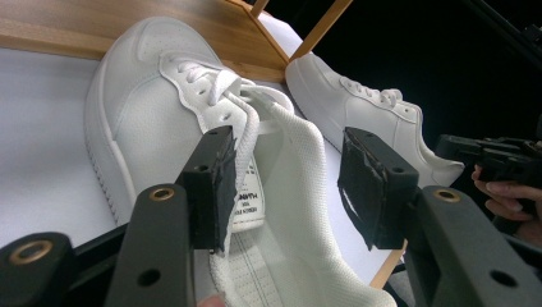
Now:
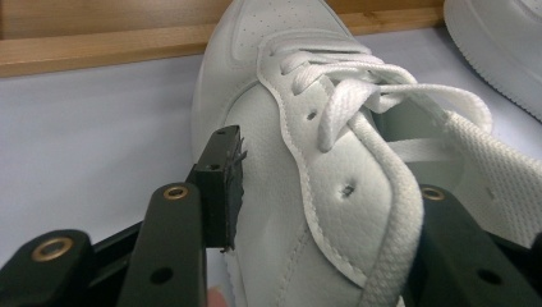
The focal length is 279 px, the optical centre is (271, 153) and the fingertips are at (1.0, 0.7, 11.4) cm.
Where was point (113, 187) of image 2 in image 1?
out of view
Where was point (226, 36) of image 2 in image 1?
[131, 44]
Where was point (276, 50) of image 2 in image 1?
[174, 58]
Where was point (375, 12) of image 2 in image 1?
[241, 63]
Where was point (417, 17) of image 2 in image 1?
[269, 73]
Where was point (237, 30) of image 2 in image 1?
[140, 42]
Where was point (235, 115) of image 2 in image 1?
[139, 97]
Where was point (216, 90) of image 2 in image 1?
[122, 78]
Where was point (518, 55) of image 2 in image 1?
[324, 108]
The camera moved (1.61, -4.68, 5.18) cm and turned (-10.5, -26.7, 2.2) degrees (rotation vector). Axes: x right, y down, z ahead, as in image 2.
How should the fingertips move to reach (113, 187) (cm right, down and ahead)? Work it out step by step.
Match in image 1: out of view, so can't triangulate
Depth by eye ≈ 14.4 cm
Right of the camera = (x - centre x) · depth / focal length = (113 - 271) · 14.4 / 279 = -8.2 cm
Down from the camera = (y - centre y) · depth / focal length = (187 - 153) · 14.4 / 279 = 1.8 cm
Offset = (right, down, depth) - fingertips = (-8.2, 1.8, 14.4) - (1.0, 0.7, 11.4) = (-9.2, 1.1, 3.0) cm
Between the fingers? no
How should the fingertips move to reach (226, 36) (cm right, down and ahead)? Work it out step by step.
Match in image 1: (131, 44)
Lens distortion: small
Corrected for the turn = (131, 44) rotated by (10.5, 26.7, -2.2) degrees = (261, 0)
Disparity in y = 0 - 36 = -36 px
Pixels from centre = 0 - 153 = -153 px
Depth = (focal length · move down - pixels from centre · move ahead) / disparity = (279 · (-4.68) - (-153) · 5.18) / (-36) = (-1305.72 - (-792.54)) / (-36) = -513.18 / (-36) = 14.3 cm
Right of the camera = (x - centre x) · depth / focal length = (226 - 271) · 14.3 / 279 = -2.3 cm
Down from the camera = (y - centre y) · depth / focal length = (36 - 153) · 14.3 / 279 = -6.0 cm
Offset = (right, down, depth) - fingertips = (-2.3, -6.0, 14.3) - (1.0, 0.7, 11.4) = (-3.3, -6.7, 2.9) cm
Between the fingers? no
